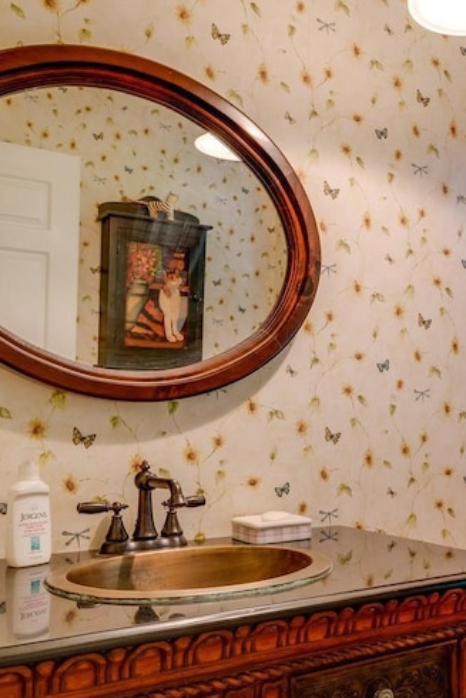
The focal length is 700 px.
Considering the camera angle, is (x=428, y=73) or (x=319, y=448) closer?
(x=319, y=448)

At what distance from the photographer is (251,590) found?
1.02 meters

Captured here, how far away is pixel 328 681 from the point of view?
1038 mm

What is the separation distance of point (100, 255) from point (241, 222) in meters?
0.35

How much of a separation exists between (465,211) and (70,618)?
1637 mm

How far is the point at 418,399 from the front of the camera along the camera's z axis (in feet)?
6.19

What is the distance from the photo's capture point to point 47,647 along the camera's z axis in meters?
0.79

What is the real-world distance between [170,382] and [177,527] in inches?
12.1

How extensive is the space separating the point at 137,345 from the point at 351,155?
2.57ft

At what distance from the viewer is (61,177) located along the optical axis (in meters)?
1.48

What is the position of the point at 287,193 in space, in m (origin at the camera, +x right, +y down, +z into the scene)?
(0.13, -0.36, 1.70)

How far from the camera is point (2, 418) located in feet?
4.47

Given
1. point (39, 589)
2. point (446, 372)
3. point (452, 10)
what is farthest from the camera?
point (446, 372)

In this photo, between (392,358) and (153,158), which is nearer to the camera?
(153,158)

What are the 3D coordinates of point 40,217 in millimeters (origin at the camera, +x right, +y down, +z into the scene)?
(-374, -253, 1443)

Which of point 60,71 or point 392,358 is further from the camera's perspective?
point 392,358

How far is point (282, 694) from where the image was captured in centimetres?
99

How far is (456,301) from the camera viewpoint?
2.00 metres

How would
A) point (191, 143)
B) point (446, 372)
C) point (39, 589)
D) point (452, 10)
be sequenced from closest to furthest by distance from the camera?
point (39, 589) < point (452, 10) < point (191, 143) < point (446, 372)

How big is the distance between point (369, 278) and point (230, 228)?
42 cm

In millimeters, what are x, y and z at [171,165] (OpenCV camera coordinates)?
(-129, -393, 1591)

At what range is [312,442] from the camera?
66.9 inches

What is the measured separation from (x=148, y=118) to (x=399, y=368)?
875mm
